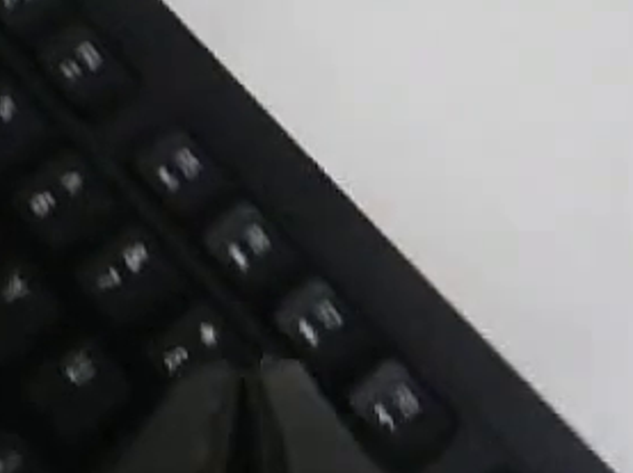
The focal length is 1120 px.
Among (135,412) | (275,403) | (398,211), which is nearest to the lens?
(275,403)

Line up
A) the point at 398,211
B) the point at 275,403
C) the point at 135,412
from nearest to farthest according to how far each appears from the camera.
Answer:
the point at 275,403, the point at 135,412, the point at 398,211

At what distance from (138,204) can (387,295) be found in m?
0.047

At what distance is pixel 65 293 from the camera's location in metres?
0.193

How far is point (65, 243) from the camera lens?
0.195 meters

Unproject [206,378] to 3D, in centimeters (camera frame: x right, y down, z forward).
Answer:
(-1.1, 1.4, 11.0)

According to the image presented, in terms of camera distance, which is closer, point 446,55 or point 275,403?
point 275,403

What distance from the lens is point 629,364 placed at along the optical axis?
8.65 inches

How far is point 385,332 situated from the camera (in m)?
0.195

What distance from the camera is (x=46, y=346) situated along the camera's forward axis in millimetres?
191

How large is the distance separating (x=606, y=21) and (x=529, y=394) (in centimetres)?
8.5

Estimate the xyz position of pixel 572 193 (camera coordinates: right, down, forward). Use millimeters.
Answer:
(50, -9, 226)

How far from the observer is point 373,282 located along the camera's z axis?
19.7cm

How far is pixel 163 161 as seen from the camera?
0.198 meters

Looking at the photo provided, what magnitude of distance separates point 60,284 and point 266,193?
0.039m

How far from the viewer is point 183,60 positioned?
0.205 meters

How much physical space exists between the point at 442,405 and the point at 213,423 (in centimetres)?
9.9

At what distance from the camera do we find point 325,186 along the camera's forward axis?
201 mm

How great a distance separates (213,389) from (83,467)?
0.288 ft

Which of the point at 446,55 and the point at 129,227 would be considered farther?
the point at 446,55

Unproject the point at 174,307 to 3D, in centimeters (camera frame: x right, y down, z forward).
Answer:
(-2.4, 1.2, 19.3)

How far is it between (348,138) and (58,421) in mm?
77
